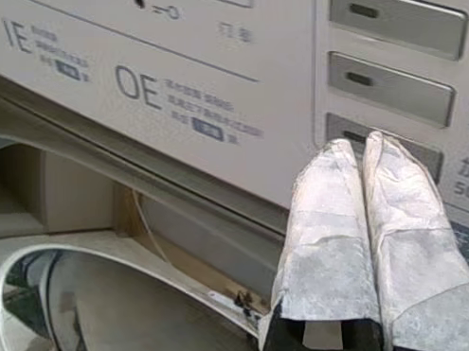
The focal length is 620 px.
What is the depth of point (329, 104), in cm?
14.2
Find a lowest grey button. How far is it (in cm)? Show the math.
Position in the image: (393, 17)
Endpoints: (331, 1), (463, 37)
Size in the image = √((463 − 331)² + (37 − 1)²) = 137 px
Physical size ≈ 2.8 cm
Distance from the camera = focal length × physical size ÷ size in the image = 620 × 2.8 ÷ 137 = 12.7 cm
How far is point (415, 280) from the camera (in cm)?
8.9
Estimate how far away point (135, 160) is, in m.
0.206
